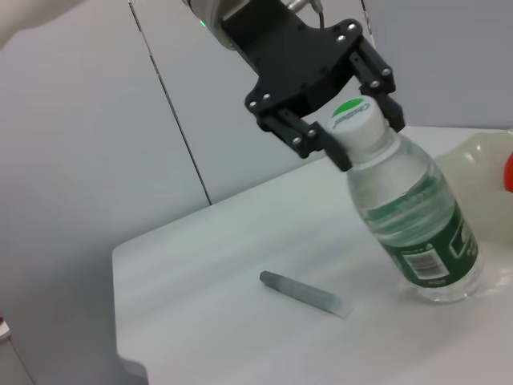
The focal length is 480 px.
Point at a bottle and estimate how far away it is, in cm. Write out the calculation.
Location: (405, 202)
Edges: (364, 221), (444, 179)
Size in the image = sqrt((444 - 364)**2 + (221 - 179)**2) = 90 px
Real size ~ 6.4 cm
Depth = focal length * real size / size in the image = 480 * 6.4 / 90 = 34.1 cm
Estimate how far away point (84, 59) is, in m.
0.787
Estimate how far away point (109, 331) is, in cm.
86.9
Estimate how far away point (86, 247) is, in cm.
83.4
